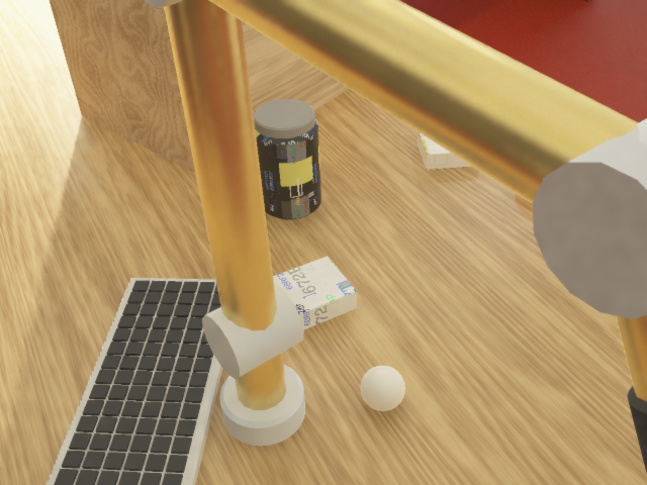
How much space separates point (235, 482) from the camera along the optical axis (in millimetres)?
637

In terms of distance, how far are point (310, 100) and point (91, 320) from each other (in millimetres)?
516

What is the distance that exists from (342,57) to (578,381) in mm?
507

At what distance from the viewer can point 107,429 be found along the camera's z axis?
66.5 cm

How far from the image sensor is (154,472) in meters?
0.632

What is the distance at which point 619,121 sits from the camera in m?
0.263

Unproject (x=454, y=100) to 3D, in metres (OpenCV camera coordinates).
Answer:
(0.053, -0.058, 0.290)

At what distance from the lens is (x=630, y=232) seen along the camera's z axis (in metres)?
0.239

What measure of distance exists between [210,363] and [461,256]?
1.083 feet

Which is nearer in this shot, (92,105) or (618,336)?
(618,336)

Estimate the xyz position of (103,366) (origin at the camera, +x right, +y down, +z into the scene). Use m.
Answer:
(-0.223, 0.126, 0.726)

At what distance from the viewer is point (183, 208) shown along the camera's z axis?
0.957 metres

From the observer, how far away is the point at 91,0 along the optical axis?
968 mm

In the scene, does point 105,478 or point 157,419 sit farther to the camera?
point 157,419

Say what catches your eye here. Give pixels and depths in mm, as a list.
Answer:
- box [317,291]: 784 mm
- ball [382,388]: 665 mm
- keyboard [147,391]: 702 mm
- jar [288,158]: 863 mm

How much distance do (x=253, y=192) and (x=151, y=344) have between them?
30.3cm

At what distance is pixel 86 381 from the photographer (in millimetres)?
733

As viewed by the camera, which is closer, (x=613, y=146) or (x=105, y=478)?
(x=613, y=146)
